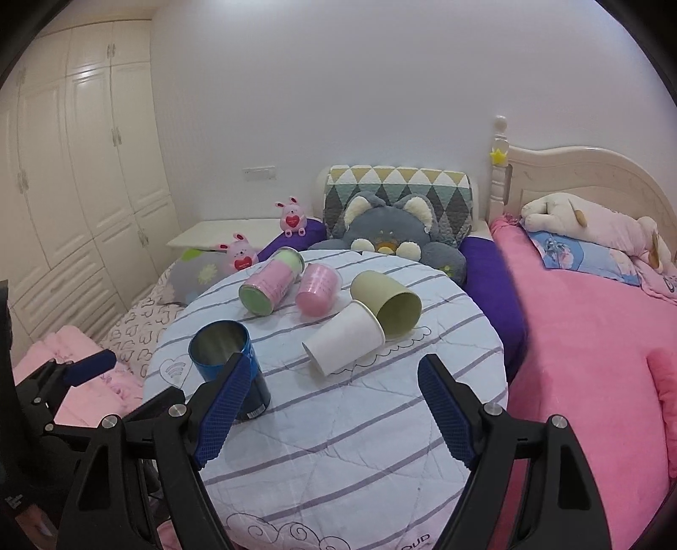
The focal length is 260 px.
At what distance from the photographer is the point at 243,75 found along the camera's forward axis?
103.3 centimetres

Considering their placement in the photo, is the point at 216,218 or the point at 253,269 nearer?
the point at 253,269

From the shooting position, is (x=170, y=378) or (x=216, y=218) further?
(x=216, y=218)

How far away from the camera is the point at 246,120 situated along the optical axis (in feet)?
3.970

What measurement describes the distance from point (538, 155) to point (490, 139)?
24.1 cm

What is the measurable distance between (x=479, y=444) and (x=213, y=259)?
52.33 inches

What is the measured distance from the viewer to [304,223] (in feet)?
3.459

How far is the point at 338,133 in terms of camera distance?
44.21 inches

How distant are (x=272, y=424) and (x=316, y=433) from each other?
0.172 ft

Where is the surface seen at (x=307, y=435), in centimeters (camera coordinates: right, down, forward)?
(-2.8, 15.7, 25.1)

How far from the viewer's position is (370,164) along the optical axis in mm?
1165

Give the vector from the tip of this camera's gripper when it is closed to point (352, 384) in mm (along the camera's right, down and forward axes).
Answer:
(21, 78, 173)

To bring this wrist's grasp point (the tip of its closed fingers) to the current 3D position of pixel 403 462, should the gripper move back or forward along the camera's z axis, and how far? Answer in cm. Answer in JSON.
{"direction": "forward", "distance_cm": 8.3}

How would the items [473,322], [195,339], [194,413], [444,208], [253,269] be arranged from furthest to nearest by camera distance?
1. [444,208]
2. [253,269]
3. [473,322]
4. [195,339]
5. [194,413]

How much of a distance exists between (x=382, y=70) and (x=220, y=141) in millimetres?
1052

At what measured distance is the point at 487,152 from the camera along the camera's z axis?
913mm

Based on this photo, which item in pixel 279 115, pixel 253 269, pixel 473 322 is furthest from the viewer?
pixel 279 115

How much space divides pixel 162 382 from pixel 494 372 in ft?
1.536

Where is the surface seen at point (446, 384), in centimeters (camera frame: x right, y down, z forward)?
(4.4, 3.7, 9.0)

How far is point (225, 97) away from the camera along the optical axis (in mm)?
1140

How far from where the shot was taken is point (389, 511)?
171 mm

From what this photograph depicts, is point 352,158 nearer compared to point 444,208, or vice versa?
point 444,208

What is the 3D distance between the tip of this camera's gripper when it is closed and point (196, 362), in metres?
0.158

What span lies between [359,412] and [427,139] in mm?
1164

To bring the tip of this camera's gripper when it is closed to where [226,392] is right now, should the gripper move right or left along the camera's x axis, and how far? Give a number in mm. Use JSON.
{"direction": "left", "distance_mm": 42}

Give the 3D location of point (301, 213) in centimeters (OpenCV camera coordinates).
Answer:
(-13.4, -31.6, 103.7)

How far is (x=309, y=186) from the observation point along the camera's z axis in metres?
1.349
